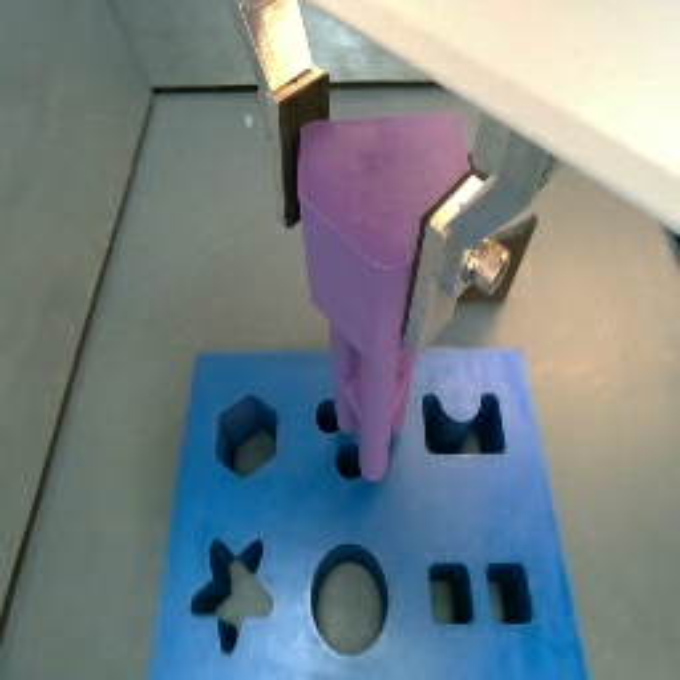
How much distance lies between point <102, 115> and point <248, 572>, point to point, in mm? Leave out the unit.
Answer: 361
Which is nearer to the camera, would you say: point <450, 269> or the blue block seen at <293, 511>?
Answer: point <450, 269>
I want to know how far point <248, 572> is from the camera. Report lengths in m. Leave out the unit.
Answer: 0.278
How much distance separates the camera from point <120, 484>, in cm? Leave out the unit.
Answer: 30.8
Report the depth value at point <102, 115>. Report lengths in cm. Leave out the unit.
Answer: 41.2
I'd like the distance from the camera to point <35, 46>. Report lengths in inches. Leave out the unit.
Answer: 13.7
